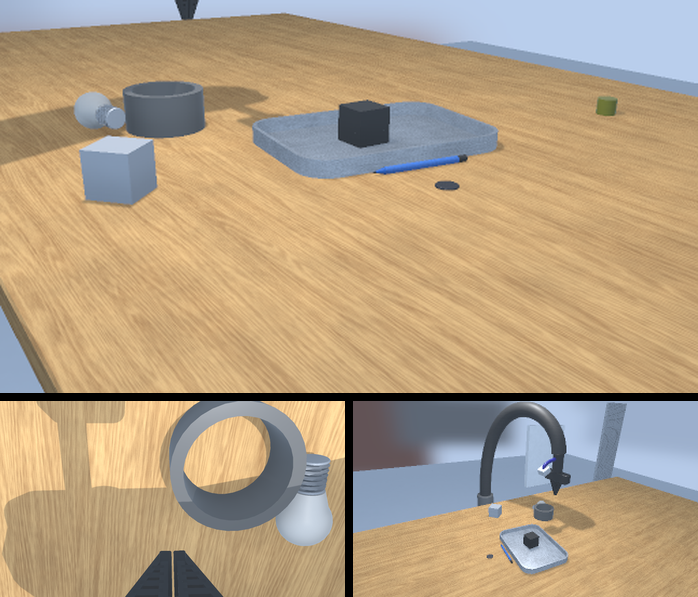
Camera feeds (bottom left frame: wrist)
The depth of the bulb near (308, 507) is 0.23 m.
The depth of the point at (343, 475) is 0.26 m.
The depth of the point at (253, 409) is 0.19 m.
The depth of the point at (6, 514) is 0.27 m.
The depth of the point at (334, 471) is 0.26 m.
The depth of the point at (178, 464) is 0.20 m.
